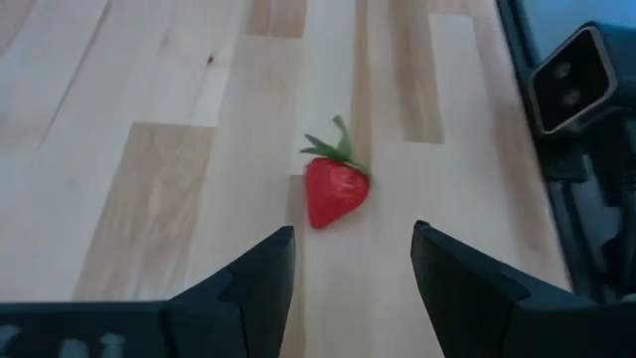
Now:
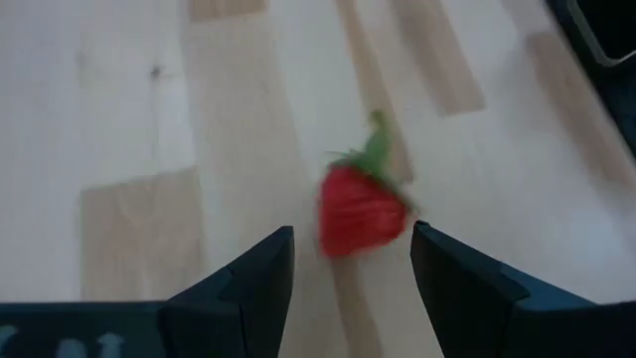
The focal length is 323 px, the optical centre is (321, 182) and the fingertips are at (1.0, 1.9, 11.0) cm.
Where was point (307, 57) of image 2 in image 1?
[320, 78]
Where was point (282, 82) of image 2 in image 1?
[296, 90]
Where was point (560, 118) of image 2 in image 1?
[500, 167]
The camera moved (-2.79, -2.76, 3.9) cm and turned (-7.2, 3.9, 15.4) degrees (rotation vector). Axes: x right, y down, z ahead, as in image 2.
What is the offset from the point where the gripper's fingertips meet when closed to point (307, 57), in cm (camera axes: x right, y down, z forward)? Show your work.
In image 1: (320, 78)
Lens distortion: small
With the camera's turn undone = (320, 78) rotated by (7.2, -3.9, -15.4) degrees = (263, 38)
Shift in x = 263 − 307 = -44 px
Pixels from centre = 263 − 321 = -58 px
Depth = (focal length × move right − pixels from centre × move ahead) / shift = (323 × (-2.79) − (-58) × 3.9) / (-44) = (-901.17 − (-226.2)) / (-44) = -674.97 / (-44) = 15.3 cm
Right of the camera = (x − centre x) × depth / focal length = (307 − 321) × 15.3 / 323 = -0.7 cm
Down from the camera = (y − centre y) × depth / focal length = (57 − 182) × 15.3 / 323 = -5.9 cm
Offset = (right, down, depth) − fingertips = (-0.7, -5.9, 15.3) − (1.0, 1.9, 11.0) = (-1.7, -7.8, 4.3) cm
If I closed now, would that point be between the fingertips? no
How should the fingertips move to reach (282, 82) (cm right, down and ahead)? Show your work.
In image 1: (296, 90)
Lens distortion: small
With the camera's turn undone = (296, 90) rotated by (7.2, -3.9, -15.4) degrees = (242, 57)
Shift in x = 242 − 282 = -40 px
Pixels from centre = 242 − 321 = -79 px
Depth = (focal length × move right − pixels from centre × move ahead) / shift = (323 × (-2.79) − (-79) × 3.9) / (-40) = (-901.17 − (-308.1)) / (-40) = -593.07 / (-40) = 14.8 cm
Right of the camera = (x − centre x) × depth / focal length = (282 − 321) × 14.8 / 323 = -1.8 cm
Down from the camera = (y − centre y) × depth / focal length = (82 − 182) × 14.8 / 323 = -4.6 cm
Offset = (right, down, depth) − fingertips = (-1.8, -4.6, 14.8) − (1.0, 1.9, 11.0) = (-2.8, -6.5, 3.8) cm
If I closed now, would that point be between the fingertips? no
